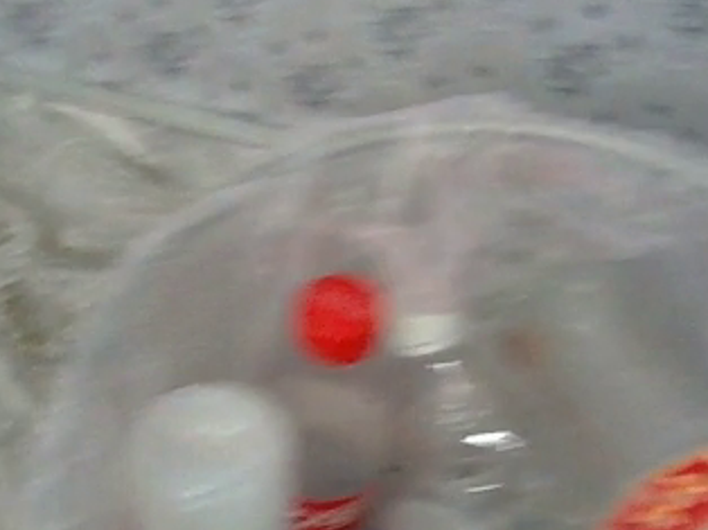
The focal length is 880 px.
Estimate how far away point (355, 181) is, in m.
0.293
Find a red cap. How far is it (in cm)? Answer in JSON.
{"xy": [339, 307], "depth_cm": 30.2}
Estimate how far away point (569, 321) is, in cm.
34.5
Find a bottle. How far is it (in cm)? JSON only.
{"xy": [192, 445], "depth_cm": 27.3}
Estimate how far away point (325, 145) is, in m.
0.287
